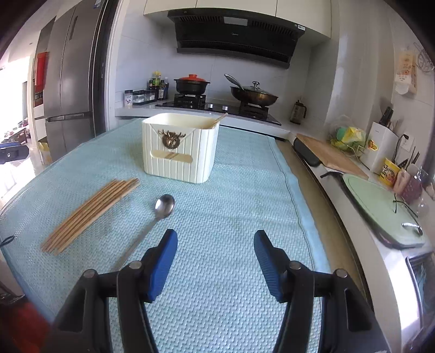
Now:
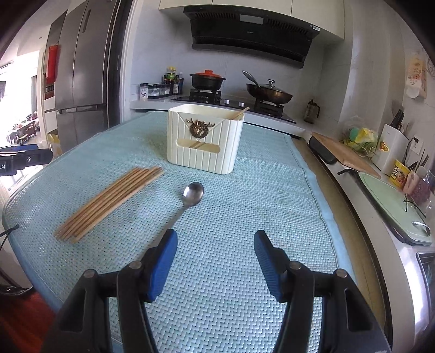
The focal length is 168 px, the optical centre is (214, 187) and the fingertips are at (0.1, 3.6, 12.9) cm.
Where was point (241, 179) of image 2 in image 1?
[216, 188]
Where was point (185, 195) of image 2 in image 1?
[156, 207]
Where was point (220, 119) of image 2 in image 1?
[191, 128]
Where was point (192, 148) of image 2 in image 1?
[166, 158]
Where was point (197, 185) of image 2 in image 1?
[168, 197]
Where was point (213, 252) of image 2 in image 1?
[181, 264]
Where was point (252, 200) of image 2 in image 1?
[225, 210]
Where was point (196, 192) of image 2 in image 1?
[167, 205]
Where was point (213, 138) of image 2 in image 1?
[184, 148]
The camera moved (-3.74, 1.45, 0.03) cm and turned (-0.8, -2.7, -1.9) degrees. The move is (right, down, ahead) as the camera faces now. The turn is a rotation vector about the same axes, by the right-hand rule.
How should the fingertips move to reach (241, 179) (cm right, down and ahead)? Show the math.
Match in image 1: (216, 188)
Lens distortion: small
With the camera's turn undone = (216, 188) rotated by (0.8, 2.7, 1.9) degrees = (224, 186)
Disparity in x = 224 - 241 = -17 px
Pixels from centre = 224 - 214 = 10 px
Depth = (focal length * move right - pixels from centre * move ahead) / disparity = (168 * (-3.74) - 10 * 0.03) / (-17) = (-628.32 - 0.3) / (-17) = -628.62 / (-17) = 37.0 cm
Right of the camera = (x - centre x) * depth / focal length = (241 - 214) * 37.0 / 168 = 5.9 cm
Down from the camera = (y - centre y) * depth / focal length = (179 - 187) * 37.0 / 168 = -1.8 cm
Offset = (right, down, depth) - fingertips = (5.9, -1.8, 37.0) - (0.1, 3.6, 12.9) = (5.8, -5.4, 24.1) cm
Is that point where the fingertips would close? no
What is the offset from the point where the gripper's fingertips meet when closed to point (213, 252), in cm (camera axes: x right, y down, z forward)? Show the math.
Match in image 1: (181, 264)
Lens distortion: too large to triangulate
Estimated depth ~ 21.0 cm
Right of the camera ~ -0.2 cm
Down from the camera ~ 8.5 cm
Offset = (right, down, depth) - fingertips = (-0.2, 8.5, 21.0) - (0.1, 3.6, 12.9) = (-0.3, 4.9, 8.1) cm
Is that point where the fingertips would close? no
